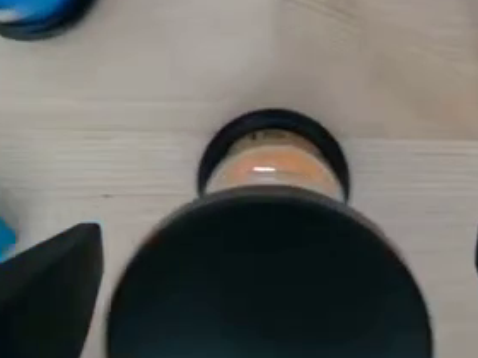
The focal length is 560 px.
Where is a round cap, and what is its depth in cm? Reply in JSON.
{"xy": [272, 341], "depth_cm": 7.6}
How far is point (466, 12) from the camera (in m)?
0.160
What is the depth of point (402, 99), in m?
0.166
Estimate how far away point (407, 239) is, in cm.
17.4
